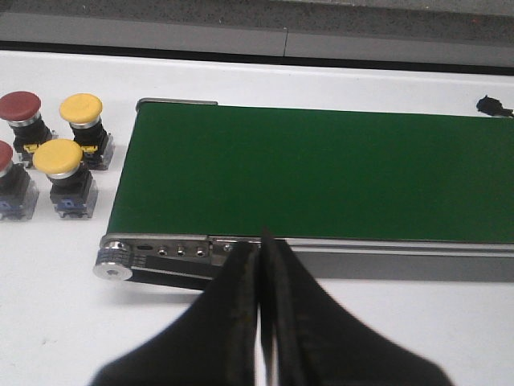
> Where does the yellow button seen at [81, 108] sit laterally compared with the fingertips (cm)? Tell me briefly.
Probably 16.2 cm to the left.
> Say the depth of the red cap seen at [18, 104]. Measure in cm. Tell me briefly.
It's 37.3 cm away.
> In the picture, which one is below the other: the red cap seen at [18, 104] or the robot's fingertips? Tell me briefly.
The robot's fingertips appear below the red cap seen at [18, 104] in the picture.
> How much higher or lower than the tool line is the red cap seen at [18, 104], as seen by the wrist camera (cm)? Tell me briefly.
Nudge it 0.4 cm up.
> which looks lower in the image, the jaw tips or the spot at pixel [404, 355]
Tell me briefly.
The spot at pixel [404, 355] is lower in the image.
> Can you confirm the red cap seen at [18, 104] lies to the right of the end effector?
Nope.
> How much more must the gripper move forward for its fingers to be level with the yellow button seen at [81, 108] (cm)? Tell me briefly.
28.0 cm ahead.
